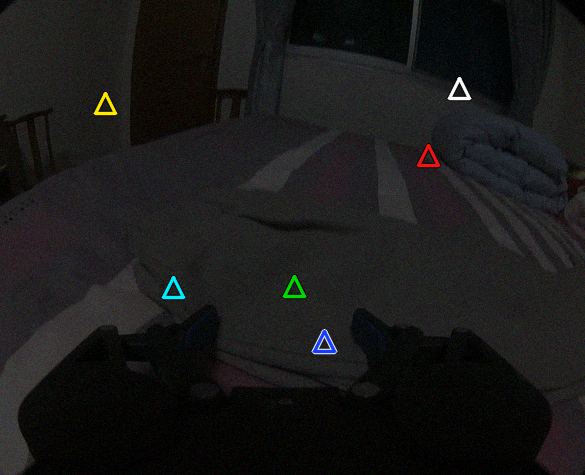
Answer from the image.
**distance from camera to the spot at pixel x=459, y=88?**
About 1260 mm.

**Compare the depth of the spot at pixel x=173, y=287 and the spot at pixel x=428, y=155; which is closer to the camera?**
The spot at pixel x=173, y=287.

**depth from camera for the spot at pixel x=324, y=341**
About 137 mm.

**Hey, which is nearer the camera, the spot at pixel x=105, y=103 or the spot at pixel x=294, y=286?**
The spot at pixel x=294, y=286.

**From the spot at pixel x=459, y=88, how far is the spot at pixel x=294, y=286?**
About 1877 mm.

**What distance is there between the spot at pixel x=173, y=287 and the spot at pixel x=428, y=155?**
About 1081 mm.

